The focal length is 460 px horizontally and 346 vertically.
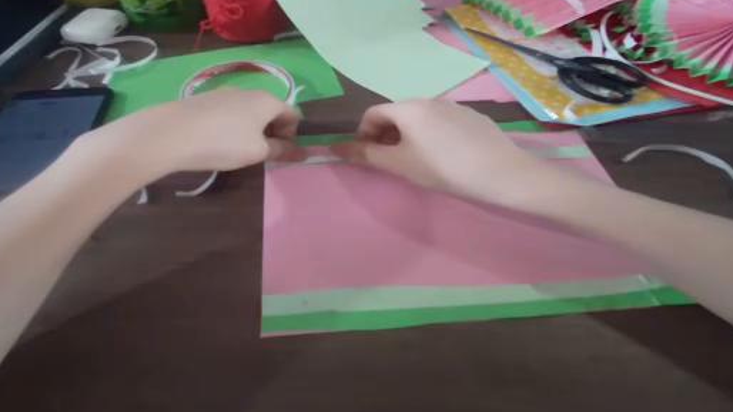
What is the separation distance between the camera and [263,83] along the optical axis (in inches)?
12.88

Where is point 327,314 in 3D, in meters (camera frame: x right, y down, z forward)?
(-0.020, 0.065, 0.249)

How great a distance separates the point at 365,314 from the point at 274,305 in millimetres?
44

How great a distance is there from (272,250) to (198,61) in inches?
8.45

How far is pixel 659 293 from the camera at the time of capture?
26.3 centimetres

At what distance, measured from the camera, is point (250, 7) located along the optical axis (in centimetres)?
30.9

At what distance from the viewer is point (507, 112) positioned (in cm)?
32.2

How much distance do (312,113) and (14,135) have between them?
0.648 ft

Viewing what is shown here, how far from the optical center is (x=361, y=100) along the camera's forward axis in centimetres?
32.4

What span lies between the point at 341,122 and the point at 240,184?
0.287ft

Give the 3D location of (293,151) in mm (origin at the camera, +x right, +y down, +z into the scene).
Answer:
(-45, -44, 282)

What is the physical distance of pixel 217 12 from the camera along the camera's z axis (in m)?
0.314

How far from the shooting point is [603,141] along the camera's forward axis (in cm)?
30.8

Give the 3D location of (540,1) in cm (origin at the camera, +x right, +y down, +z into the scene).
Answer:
(15.1, -22.6, 34.8)

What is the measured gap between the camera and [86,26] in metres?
0.333

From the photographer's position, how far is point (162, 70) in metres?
0.335
